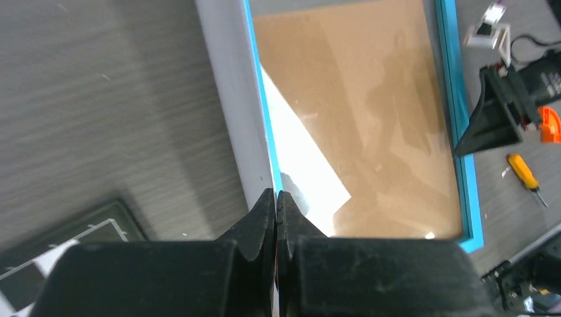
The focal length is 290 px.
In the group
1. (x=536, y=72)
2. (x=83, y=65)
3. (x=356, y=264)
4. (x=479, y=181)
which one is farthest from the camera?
(x=479, y=181)

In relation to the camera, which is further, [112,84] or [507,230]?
[507,230]

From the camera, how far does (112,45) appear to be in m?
0.292

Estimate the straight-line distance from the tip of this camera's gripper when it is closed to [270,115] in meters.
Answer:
0.210

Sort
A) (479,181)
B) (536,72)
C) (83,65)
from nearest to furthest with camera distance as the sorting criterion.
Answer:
(83,65) < (536,72) < (479,181)

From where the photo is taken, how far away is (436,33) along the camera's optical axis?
17.01 inches

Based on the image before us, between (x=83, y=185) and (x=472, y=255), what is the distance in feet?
1.897

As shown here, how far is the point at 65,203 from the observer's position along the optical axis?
0.285m

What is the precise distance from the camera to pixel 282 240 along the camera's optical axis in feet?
0.273

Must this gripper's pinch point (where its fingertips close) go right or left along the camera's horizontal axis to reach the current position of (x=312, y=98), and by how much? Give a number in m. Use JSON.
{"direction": "right", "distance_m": 0.044}

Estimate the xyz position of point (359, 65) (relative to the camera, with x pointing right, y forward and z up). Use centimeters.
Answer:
(10.8, 38.7, 13.0)

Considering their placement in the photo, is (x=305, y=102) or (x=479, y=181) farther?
(x=479, y=181)

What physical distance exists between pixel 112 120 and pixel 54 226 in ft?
0.395

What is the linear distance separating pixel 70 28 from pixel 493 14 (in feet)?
1.583

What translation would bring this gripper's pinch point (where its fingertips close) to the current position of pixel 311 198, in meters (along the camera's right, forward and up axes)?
(0.044, 0.222, -0.032)

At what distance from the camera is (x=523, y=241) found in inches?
20.69

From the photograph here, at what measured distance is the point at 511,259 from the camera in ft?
1.695

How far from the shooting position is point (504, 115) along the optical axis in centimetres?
36.1

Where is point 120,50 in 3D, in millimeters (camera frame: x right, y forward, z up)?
(-166, 295, 115)

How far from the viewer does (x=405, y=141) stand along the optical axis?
421 mm

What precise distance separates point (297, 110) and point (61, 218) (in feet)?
0.920

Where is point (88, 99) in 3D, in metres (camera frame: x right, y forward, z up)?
(-0.195, 0.288, 0.062)

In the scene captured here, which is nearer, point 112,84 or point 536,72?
point 112,84

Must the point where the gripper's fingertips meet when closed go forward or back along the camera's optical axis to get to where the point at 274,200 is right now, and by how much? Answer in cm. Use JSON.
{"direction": "back", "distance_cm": 2.5}

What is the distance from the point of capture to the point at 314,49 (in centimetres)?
36.4

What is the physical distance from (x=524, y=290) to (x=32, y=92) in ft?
2.544

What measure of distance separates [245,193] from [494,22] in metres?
0.375
